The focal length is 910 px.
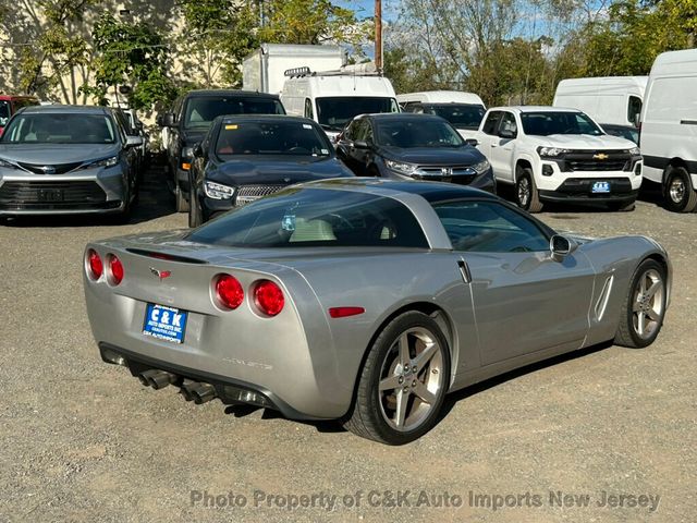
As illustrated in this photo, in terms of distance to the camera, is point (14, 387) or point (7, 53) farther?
point (7, 53)

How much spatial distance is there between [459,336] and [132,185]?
381 inches

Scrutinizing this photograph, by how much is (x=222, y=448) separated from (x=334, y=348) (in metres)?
0.85

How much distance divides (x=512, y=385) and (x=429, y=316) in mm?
1182

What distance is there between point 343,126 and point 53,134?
20.0ft

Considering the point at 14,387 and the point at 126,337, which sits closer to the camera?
the point at 126,337

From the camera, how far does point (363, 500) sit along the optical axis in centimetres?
399

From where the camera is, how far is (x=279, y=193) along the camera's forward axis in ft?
18.7

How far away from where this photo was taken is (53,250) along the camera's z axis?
10836 mm

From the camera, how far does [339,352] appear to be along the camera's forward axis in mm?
4242

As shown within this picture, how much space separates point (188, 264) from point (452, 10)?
33.4m

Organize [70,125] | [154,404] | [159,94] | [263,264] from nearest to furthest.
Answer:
[263,264], [154,404], [70,125], [159,94]

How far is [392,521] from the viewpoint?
3801 millimetres

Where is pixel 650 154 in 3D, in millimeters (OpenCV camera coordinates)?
(5209, -1849, 15703)

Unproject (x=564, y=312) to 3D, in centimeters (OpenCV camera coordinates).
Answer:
(133, 31, 560)

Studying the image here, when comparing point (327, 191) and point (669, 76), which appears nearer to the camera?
point (327, 191)

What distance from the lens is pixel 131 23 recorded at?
29.0 meters

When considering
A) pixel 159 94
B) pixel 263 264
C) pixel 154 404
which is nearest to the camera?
pixel 263 264

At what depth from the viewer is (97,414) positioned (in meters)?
5.06

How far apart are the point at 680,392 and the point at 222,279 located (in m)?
2.96

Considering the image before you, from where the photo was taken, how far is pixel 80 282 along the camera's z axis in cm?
886

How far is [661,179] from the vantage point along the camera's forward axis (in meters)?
15.5

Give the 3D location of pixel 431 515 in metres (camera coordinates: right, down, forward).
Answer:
(0.35, 1.08, 3.85)
